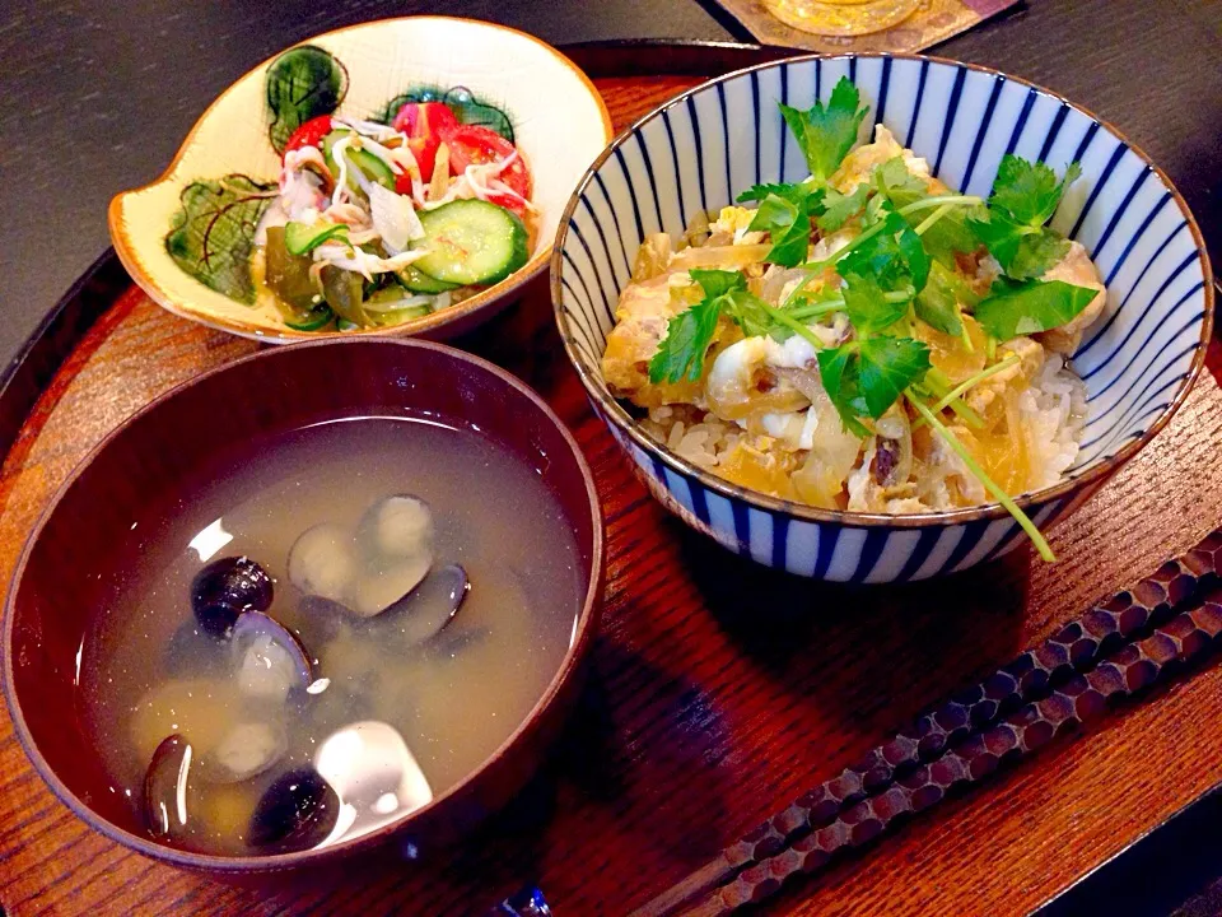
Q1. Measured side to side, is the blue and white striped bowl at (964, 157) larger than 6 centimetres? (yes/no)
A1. Yes

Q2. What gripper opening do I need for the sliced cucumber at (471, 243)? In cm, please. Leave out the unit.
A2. 2.7

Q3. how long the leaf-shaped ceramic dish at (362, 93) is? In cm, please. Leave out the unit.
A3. 13.6

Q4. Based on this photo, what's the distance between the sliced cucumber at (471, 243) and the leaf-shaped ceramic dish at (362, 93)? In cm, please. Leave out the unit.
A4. 7.4

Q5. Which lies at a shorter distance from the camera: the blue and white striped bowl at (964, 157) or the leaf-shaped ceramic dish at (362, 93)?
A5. blue and white striped bowl

